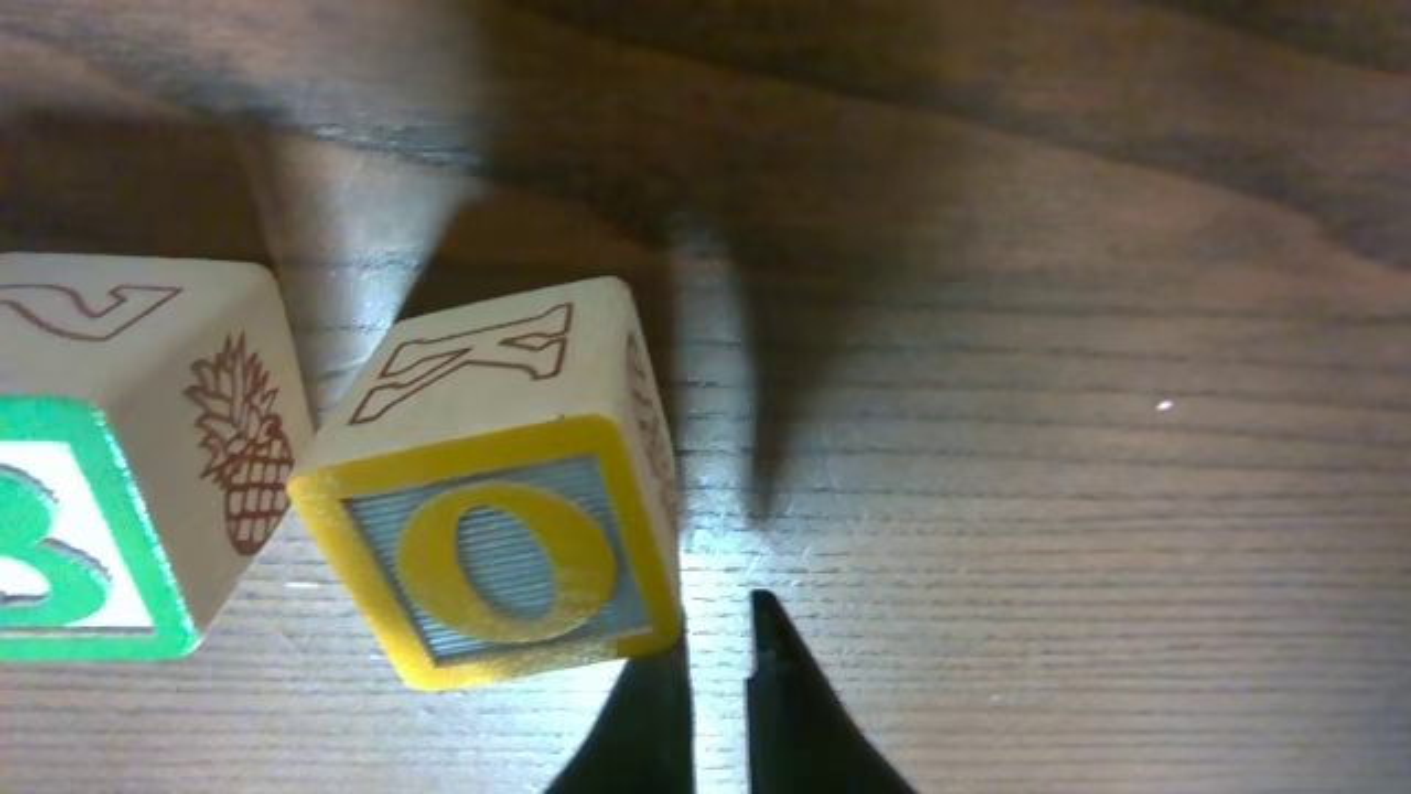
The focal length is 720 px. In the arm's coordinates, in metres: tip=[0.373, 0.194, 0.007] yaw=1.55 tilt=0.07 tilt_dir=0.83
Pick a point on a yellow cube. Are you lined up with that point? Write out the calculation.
Yellow cube: pixel (481, 484)
Going straight down, the gripper lands at: (692, 575)
Offset right in the image: about -0.020 m
Offset up in the image: about 0.039 m
Image right, in the arm's axes = (cos(yaw), sin(yaw)) = (cos(1.55), sin(1.55)) = (0.021, 1.000)
Image up, in the arm's axes = (-sin(yaw), cos(yaw)) = (-1.000, 0.021)
Move = offset right * image right + offset up * image up = -0.020 * (0.021, 1.000) + 0.039 * (-1.000, 0.021) = (-0.039, -0.019) m
Goal = tip + move = (0.373, 0.194) + (-0.039, -0.019) = (0.334, 0.175) m
Length of the move = sqrt((-0.039)^2 + (-0.019)^2) = 0.043 m
Lined up (within 0.02 m)? 0.043 >= 0.02, so no
